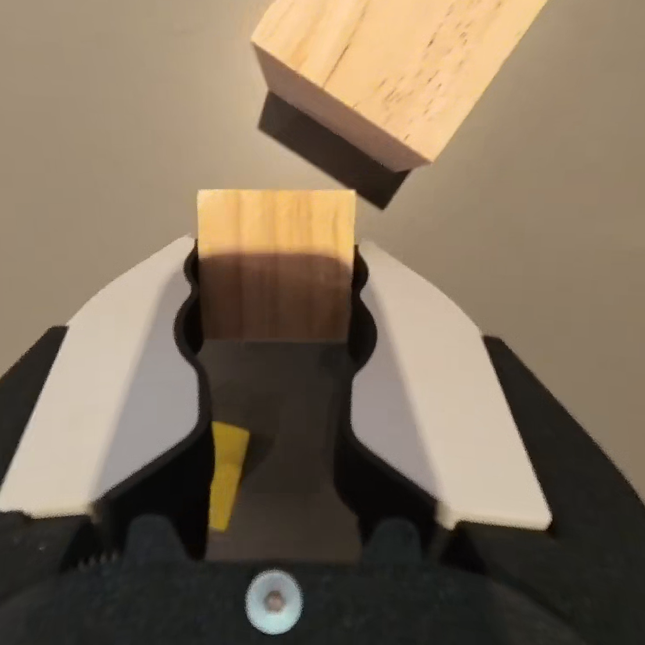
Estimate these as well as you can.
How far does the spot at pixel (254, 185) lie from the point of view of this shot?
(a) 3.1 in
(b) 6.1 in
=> b
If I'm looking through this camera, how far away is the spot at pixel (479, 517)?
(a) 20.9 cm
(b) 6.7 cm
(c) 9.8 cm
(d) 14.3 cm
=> b
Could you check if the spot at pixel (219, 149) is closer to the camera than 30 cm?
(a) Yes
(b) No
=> a
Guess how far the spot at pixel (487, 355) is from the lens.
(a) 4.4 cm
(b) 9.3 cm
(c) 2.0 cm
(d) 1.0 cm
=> b
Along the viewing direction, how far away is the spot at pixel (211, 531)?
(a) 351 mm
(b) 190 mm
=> b
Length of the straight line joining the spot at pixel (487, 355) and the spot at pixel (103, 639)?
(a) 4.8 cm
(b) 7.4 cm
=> b
